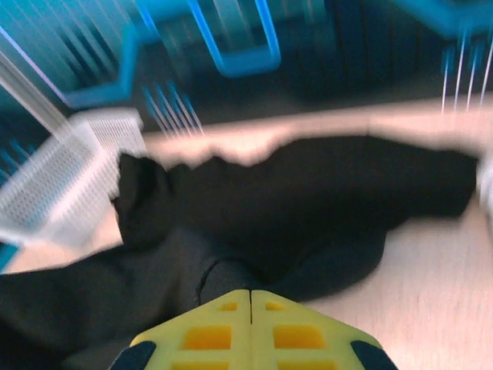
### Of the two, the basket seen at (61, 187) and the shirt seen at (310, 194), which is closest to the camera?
The shirt.

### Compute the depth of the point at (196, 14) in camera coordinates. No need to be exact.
55 cm.

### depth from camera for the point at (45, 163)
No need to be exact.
76 cm.

